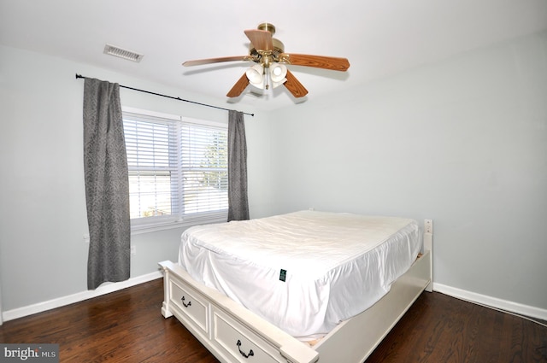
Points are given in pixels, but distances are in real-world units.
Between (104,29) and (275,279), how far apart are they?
2359 mm

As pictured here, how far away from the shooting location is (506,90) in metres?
2.30

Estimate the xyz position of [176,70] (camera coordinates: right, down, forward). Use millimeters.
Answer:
(-1090, -1249, 2812)

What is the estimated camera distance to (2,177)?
2.22 meters

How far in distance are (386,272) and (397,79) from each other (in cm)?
229

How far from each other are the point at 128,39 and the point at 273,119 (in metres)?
2.59

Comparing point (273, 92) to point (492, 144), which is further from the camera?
point (273, 92)

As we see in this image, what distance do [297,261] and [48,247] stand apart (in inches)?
101

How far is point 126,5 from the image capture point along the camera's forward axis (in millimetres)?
1766

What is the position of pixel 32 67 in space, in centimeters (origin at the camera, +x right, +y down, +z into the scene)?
(-228, -108, 237)

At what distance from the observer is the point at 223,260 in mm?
1721

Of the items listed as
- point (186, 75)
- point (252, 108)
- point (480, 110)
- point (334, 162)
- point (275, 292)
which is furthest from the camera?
point (252, 108)

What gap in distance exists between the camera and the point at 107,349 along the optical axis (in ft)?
6.08

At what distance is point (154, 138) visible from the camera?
3.16 m

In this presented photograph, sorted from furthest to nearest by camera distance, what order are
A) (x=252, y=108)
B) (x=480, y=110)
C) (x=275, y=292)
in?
(x=252, y=108) > (x=480, y=110) > (x=275, y=292)

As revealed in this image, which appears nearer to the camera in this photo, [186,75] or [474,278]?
[474,278]

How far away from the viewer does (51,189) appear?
246 centimetres

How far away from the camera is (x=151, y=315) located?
2.30 metres

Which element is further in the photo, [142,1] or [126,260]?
[126,260]

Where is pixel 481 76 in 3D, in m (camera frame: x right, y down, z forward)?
(2.01, -1.02, 2.42)

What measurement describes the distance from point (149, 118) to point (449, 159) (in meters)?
3.46

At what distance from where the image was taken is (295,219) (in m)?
2.91

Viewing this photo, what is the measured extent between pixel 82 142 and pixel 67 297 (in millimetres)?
1595
